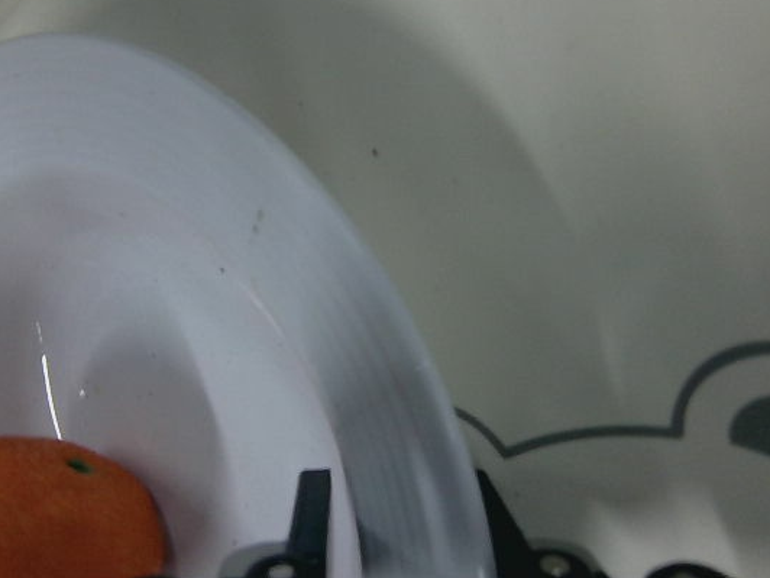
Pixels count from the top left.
left-right and up-down from the tool axis to the plate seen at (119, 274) = Left by 3.0 in, then up by 2.0 in.
lateral and vertical fingertip move to the orange = Left by 3.5 in, then down by 0.2 in.
the plate depth along approach from the jaw tips = 1.5 in.
